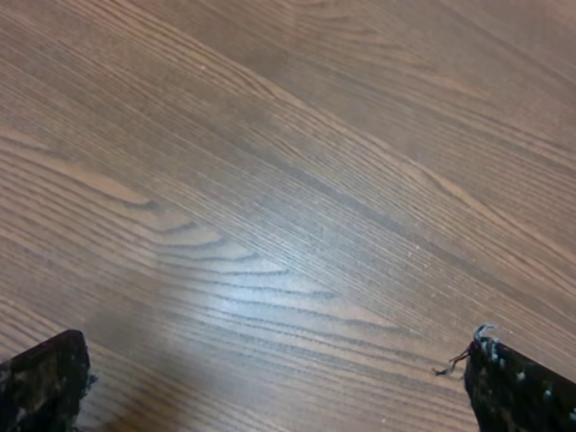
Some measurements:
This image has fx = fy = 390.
Give me the depth of point column 162, row 214. Answer in centimetres. No need to be exact.
34 cm
Relative to the camera, is point column 483, row 179 nearer than point column 84, row 292?
no
is point column 51, row 364 more distant from the lens than point column 573, row 229
no
